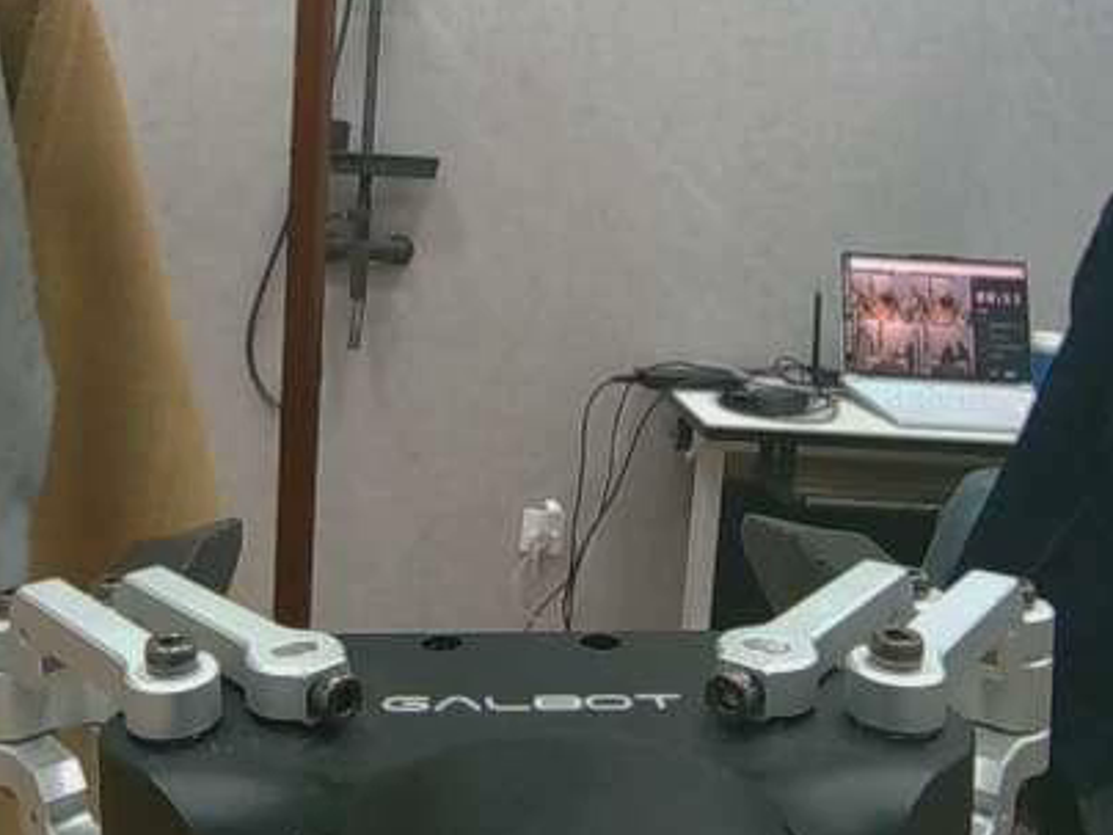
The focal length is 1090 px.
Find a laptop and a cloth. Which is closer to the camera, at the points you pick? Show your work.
Laptop: pixel (935, 345), depth: about 197.9 cm
Cloth: pixel (133, 475), depth: about 56.1 cm
Compare the depths: 56.1 < 197.9
Closer: cloth
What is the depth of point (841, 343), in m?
1.978
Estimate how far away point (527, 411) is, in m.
2.206
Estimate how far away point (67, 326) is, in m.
0.547
